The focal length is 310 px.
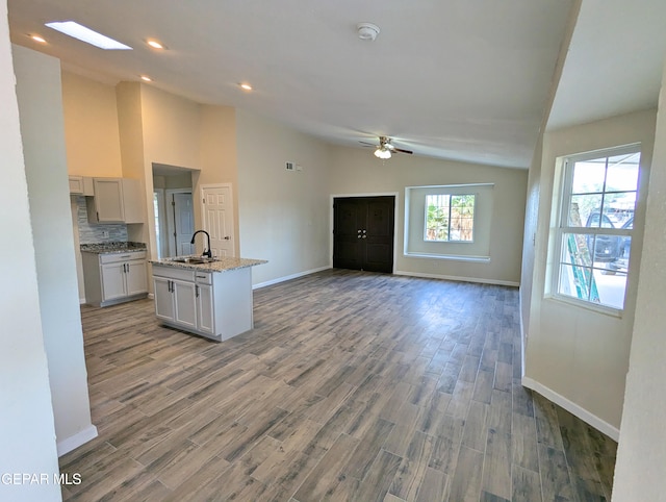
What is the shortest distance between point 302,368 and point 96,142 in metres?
5.11

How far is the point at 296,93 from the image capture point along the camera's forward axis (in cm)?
381

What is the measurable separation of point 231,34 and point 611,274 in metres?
3.42

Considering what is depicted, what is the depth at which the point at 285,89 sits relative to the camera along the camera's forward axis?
3740mm

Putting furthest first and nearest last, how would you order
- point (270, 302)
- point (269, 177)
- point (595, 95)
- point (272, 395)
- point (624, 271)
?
point (269, 177), point (270, 302), point (272, 395), point (624, 271), point (595, 95)

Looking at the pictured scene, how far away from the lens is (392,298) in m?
5.59

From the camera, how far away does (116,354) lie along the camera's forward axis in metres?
3.31

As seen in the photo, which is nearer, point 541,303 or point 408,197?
point 541,303

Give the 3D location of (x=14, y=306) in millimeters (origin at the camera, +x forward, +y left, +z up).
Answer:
(1021, 1042, -182)

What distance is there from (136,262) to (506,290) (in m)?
6.93

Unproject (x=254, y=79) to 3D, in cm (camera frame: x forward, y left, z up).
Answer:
(366, 92, 201)

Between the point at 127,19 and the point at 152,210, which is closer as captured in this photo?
the point at 127,19

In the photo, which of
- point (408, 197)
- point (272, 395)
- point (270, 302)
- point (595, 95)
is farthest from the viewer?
point (408, 197)

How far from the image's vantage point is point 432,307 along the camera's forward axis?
5.03m

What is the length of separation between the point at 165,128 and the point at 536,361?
6137 millimetres

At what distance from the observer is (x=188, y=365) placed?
10.1 ft

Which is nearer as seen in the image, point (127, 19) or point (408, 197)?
point (127, 19)

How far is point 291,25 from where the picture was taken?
218cm

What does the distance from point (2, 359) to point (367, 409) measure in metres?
2.12

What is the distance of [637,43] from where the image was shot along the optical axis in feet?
4.09

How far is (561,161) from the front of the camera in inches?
96.6

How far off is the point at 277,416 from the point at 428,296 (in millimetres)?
4058

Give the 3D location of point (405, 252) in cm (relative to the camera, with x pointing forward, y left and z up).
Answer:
(775, -179, -4)
